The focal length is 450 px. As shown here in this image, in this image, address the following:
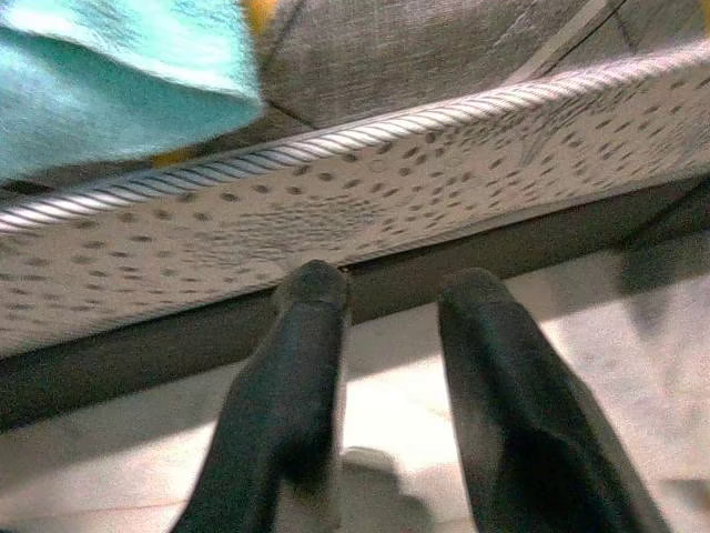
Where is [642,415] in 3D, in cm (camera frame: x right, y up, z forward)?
(31.7, -16.7, 50.0)

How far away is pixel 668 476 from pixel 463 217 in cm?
42.1

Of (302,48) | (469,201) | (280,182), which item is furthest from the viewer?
(469,201)

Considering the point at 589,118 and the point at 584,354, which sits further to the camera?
the point at 584,354

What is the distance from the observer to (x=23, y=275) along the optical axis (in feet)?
0.616

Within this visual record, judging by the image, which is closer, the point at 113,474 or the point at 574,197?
the point at 574,197

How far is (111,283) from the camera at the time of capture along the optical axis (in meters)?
0.215

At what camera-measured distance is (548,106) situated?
186 mm

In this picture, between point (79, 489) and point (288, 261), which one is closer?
point (288, 261)

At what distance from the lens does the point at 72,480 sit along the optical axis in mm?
478

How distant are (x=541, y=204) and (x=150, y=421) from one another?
17.88 inches

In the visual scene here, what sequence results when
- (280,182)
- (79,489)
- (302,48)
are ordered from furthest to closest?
(79,489)
(280,182)
(302,48)

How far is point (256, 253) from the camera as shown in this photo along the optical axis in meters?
0.227

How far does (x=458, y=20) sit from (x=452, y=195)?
93 millimetres

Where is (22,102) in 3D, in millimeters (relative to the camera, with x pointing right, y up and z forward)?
(-88, 43, 120)

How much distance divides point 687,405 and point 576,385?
0.573 meters

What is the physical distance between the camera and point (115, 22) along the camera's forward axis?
0.369ft

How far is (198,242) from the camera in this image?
0.650 feet

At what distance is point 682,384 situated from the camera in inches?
20.21

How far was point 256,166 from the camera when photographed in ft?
0.536

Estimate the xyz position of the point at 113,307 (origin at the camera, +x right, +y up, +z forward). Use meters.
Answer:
(-0.130, -0.023, 0.243)

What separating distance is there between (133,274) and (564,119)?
206mm

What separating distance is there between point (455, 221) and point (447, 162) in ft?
0.234
